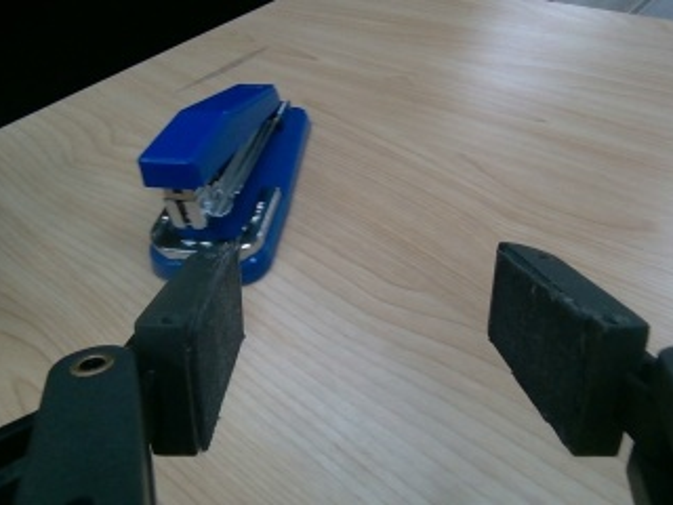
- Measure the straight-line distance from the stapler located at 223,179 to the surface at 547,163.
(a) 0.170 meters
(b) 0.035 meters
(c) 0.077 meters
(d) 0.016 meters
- a
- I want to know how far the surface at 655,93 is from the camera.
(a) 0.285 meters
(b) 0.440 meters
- a
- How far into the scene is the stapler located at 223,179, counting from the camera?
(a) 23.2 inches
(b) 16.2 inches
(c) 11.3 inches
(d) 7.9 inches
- d
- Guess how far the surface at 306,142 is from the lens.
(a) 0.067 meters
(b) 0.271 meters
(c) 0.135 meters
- b
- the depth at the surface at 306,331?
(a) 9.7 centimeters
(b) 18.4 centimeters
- b
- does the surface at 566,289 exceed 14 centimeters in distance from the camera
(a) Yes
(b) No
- b
